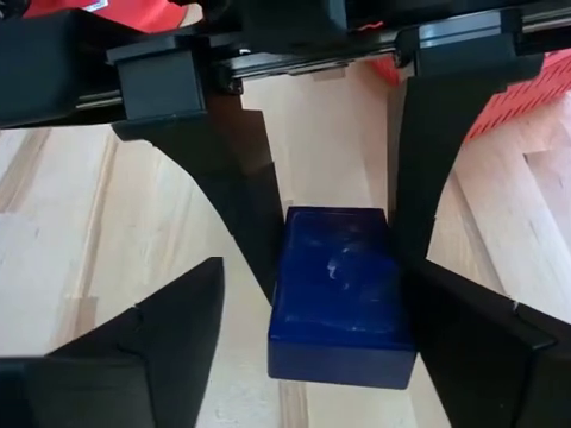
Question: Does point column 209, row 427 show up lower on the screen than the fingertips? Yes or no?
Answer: Yes

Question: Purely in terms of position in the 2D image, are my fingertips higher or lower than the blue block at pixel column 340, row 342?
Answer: Higher

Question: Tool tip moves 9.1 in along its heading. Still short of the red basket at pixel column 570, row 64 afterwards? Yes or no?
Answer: No

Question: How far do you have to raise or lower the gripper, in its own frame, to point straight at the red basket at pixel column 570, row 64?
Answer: Up 5.7 cm

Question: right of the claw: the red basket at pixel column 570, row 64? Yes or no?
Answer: Yes

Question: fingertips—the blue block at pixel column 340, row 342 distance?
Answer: 2.3 cm

